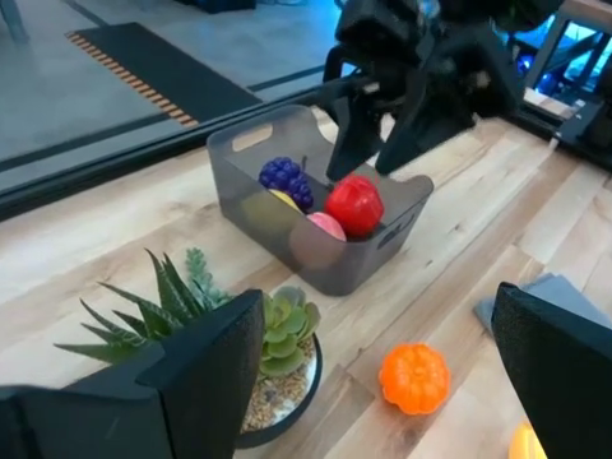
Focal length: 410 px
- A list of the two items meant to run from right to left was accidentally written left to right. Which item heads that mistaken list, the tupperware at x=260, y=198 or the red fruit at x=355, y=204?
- The tupperware
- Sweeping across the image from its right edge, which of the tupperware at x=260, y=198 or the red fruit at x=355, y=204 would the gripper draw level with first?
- The red fruit
